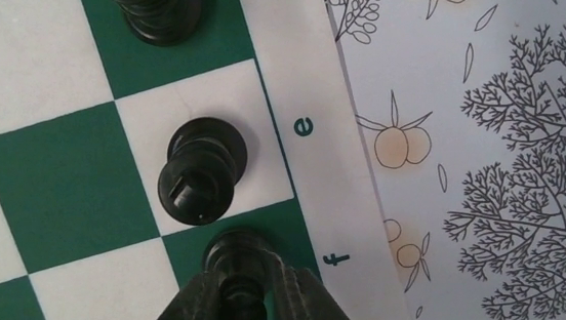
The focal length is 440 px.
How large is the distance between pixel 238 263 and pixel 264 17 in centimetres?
5.9

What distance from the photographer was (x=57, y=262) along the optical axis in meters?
0.112

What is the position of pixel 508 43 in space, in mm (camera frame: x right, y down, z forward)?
(57, -30, 116)

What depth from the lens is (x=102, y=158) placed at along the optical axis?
0.109 metres

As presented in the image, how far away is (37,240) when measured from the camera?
111 mm

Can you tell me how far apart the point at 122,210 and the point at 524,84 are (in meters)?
0.109

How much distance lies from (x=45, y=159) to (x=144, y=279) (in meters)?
0.040

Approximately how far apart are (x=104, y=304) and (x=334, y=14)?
0.097 metres

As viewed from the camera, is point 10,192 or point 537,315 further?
point 537,315

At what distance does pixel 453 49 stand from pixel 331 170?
44mm

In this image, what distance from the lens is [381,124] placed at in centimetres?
11.6

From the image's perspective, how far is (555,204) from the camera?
12.5 centimetres

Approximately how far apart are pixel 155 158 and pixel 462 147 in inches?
3.16

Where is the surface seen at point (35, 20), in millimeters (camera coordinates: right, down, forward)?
(-61, -34, 101)

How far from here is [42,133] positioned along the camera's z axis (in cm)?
10.6

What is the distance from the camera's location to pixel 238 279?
9.1cm

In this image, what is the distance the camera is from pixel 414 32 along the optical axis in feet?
0.370

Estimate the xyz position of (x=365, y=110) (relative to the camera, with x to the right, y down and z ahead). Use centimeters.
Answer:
(2.1, -1.3, 11.5)

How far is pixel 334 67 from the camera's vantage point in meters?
0.111
